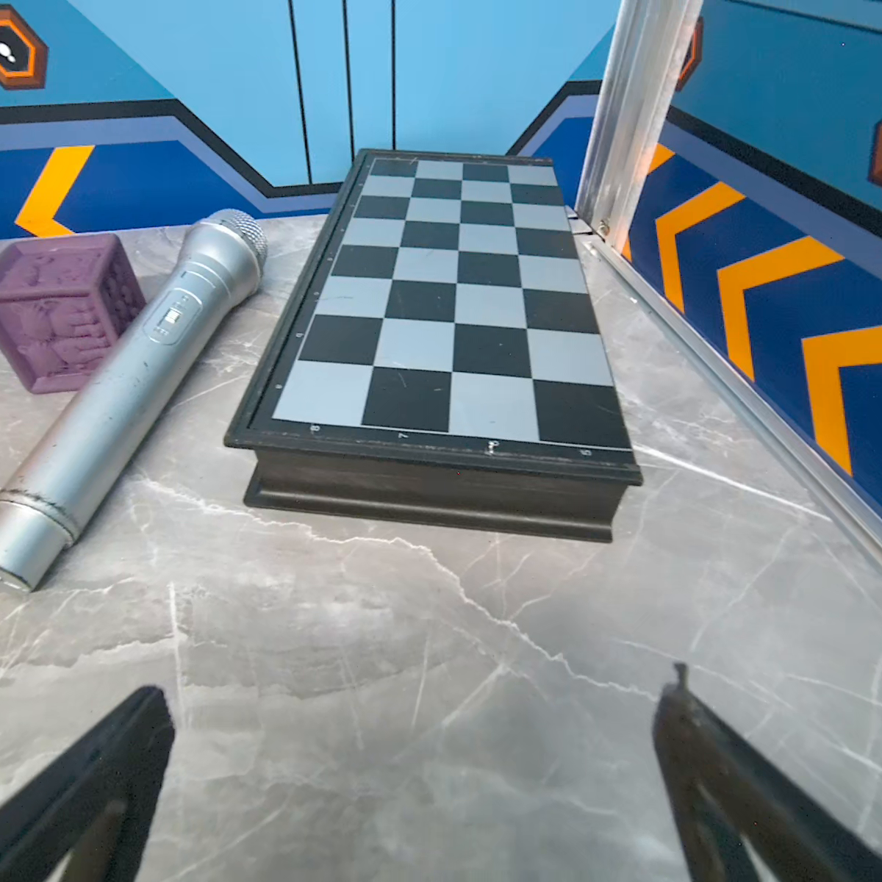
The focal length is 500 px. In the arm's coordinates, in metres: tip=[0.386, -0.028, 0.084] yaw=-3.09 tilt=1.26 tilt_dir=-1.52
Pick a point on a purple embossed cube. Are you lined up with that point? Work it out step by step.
Purple embossed cube: at (56, 310)
Where the gripper would land if lowered vertically: (409, 808)
Offset right in the picture ~ -0.170 m
Offset up in the picture ~ 0.174 m
Picture right, in the arm's axes = (cos(yaw), sin(yaw)) = (cos(-3.09), sin(-3.09)) = (-0.999, -0.052)
Picture up, in the arm's axes = (-sin(yaw), cos(yaw)) = (0.052, -0.999)
Move = offset right * picture right + offset up * picture up = -0.170 * (-0.999, -0.052) + 0.174 * (0.052, -0.999) = (0.179, -0.165) m
Goal = tip + move = (0.386, -0.028) + (0.179, -0.165) = (0.565, -0.193) m
Length of the move = sqrt(0.179**2 + (-0.165)**2) = 0.243 m
Lined up (within 0.02 m)? 0.243 >= 0.02, so no
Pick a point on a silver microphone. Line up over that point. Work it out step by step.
Silver microphone: at (122, 384)
Where the gripper would land if lowered vertically: (409, 808)
Offset right in the picture ~ -0.130 m
Offset up in the picture ~ 0.141 m
Picture right, in the arm's axes = (cos(yaw), sin(yaw)) = (cos(-3.09), sin(-3.09)) = (-0.999, -0.052)
Picture up, in the arm's axes = (-sin(yaw), cos(yaw)) = (0.052, -0.999)
Move = offset right * picture right + offset up * picture up = -0.130 * (-0.999, -0.052) + 0.141 * (0.052, -0.999) = (0.137, -0.134) m
Goal = tip + move = (0.386, -0.028) + (0.137, -0.134) = (0.523, -0.162) m
Length of the move = sqrt(0.137**2 + (-0.134)**2) = 0.192 m
Lined up already (within 0.02 m)? 0.192 >= 0.02, so no
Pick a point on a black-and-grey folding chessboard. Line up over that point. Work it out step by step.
Black-and-grey folding chessboard: at (442, 306)
Where the gripper would land if lowered vertically: (409, 808)
Offset right in the picture ~ 0.016 m
Offset up in the picture ~ 0.193 m
Picture right, in the arm's axes = (cos(yaw), sin(yaw)) = (cos(-3.09), sin(-3.09)) = (-0.999, -0.052)
Picture up, in the arm's axes = (-sin(yaw), cos(yaw)) = (0.052, -0.999)
Move = offset right * picture right + offset up * picture up = 0.016 * (-0.999, -0.052) + 0.193 * (0.052, -0.999) = (-0.006, -0.194) m
Goal = tip + move = (0.386, -0.028) + (-0.006, -0.194) = (0.380, -0.222) m
Length of the move = sqrt((-0.006)**2 + (-0.194)**2) = 0.194 m
Lined up already (within 0.02 m)? 0.194 >= 0.02, so no
